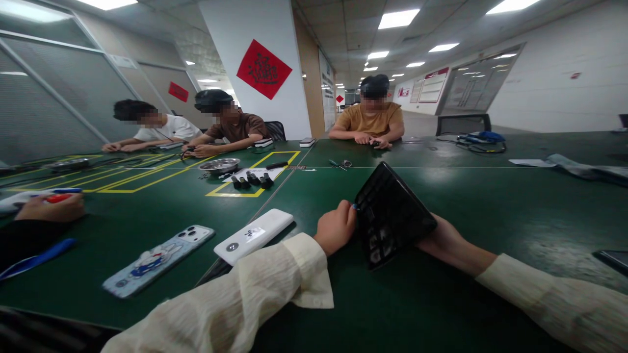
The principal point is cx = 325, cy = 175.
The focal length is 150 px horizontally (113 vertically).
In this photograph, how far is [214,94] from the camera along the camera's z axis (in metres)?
1.02

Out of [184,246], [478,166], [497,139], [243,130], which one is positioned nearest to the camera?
[184,246]

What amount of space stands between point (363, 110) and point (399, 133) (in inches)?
16.28

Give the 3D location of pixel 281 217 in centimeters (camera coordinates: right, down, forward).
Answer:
(-10.0, 12.6, 34.8)

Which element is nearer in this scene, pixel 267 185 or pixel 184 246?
pixel 184 246

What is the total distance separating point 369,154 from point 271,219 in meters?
0.69

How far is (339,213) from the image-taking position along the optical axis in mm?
293

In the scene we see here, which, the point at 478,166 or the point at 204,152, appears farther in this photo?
the point at 204,152

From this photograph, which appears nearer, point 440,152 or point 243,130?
point 440,152

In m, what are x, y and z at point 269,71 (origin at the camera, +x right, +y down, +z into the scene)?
(-0.882, -2.200, 2.421)

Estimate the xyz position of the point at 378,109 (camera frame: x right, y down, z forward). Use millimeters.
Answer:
(397, -656, 1135)

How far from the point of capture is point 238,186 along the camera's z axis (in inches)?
21.40

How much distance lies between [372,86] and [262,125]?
2.933ft

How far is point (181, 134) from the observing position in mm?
1594

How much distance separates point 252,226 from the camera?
0.32 meters

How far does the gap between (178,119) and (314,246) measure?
7.387 feet

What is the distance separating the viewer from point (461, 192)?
1.570ft

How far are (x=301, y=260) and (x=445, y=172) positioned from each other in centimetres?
64.8

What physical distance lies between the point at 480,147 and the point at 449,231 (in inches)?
37.33

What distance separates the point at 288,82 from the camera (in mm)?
2525

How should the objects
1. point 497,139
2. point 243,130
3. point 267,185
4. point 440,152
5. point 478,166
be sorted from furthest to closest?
point 243,130 > point 497,139 > point 440,152 > point 478,166 > point 267,185

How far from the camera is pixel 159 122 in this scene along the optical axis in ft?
5.39

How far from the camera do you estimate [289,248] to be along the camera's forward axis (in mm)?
248
